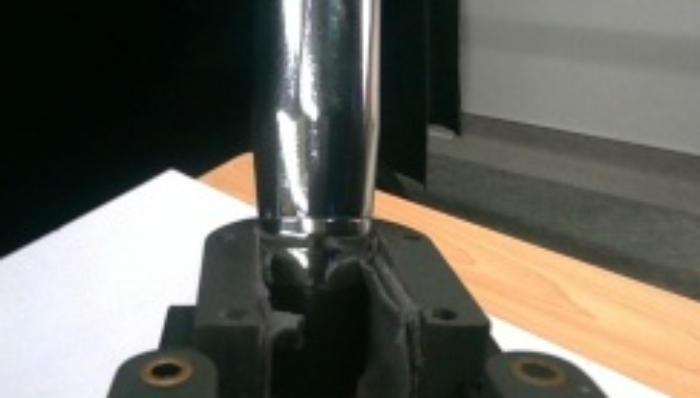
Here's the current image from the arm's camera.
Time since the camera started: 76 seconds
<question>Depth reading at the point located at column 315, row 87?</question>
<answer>9.5 cm</answer>
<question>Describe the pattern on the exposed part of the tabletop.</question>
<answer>It has a light orange-brown wood-grain pattern.</answer>
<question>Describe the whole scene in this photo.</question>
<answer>A shiny chrome cylinder rises from between the dark jaws of a gripper at the bottom of the view. Behind it, a white sheet lies on a table, with a very dark area on the left and a grey floor and pale wall on the right.</answer>
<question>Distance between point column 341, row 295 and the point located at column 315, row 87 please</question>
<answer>3.1 cm</answer>
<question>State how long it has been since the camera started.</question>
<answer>It has been 76 seconds since the camera started.</answer>
